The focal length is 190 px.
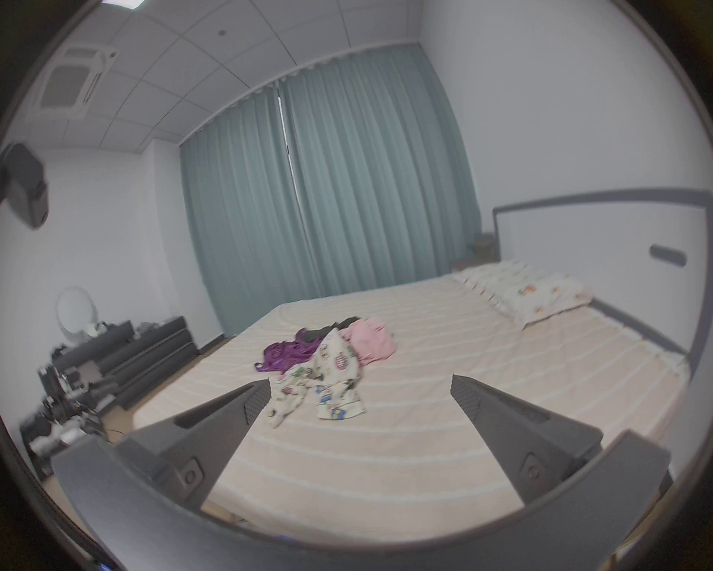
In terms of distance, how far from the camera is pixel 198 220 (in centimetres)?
197.9

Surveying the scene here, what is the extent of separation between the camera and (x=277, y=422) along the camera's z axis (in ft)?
1.40

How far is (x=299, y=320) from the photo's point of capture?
3.970ft

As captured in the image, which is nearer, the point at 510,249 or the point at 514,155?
the point at 514,155

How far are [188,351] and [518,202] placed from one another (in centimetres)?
334.7

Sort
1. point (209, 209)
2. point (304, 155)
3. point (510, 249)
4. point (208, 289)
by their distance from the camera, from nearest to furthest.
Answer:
point (510, 249), point (304, 155), point (209, 209), point (208, 289)

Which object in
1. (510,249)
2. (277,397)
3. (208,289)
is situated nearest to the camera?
(277,397)

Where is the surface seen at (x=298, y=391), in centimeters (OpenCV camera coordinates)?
(-17.9, 32.2, 53.1)

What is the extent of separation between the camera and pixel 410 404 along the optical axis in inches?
16.23

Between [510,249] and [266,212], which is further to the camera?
[266,212]

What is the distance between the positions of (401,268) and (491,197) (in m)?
0.97

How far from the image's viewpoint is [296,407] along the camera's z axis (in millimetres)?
484

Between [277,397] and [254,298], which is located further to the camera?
[254,298]

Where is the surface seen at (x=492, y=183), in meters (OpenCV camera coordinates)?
(1.028, -0.773, 1.153)

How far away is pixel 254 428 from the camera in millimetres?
412

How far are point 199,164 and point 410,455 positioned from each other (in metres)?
3.23

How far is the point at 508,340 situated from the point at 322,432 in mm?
616

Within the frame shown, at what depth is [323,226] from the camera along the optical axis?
176.2cm

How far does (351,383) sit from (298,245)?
1.59 m

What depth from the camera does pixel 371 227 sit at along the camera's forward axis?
5.578 ft

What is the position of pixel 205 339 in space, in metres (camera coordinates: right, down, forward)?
(-1.970, 0.694, 2.065)

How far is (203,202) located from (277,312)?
6.067 feet

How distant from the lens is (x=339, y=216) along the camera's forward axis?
171.6 centimetres
